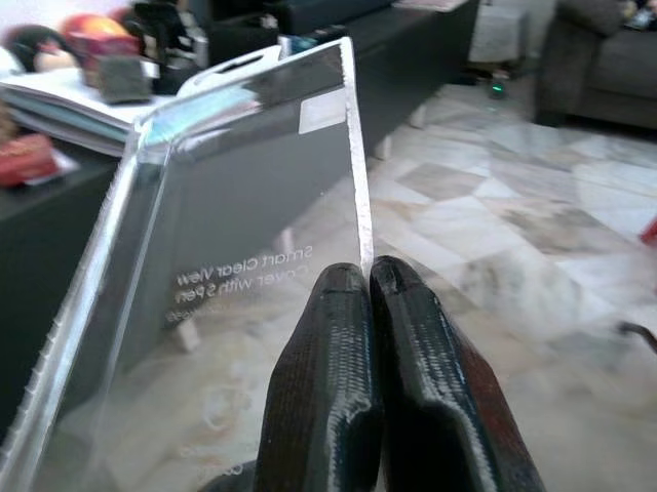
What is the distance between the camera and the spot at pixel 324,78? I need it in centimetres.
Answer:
Approximately 15.8 centimetres.
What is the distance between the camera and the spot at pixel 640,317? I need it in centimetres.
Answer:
Approximately 105.9 centimetres.
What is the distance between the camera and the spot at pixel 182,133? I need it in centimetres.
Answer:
Approximately 17.2 centimetres.
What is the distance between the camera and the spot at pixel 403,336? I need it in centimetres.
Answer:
Approximately 6.4 centimetres.
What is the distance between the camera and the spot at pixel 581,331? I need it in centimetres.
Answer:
Approximately 102.4 centimetres.
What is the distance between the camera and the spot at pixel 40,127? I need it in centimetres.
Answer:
Approximately 62.2 centimetres.
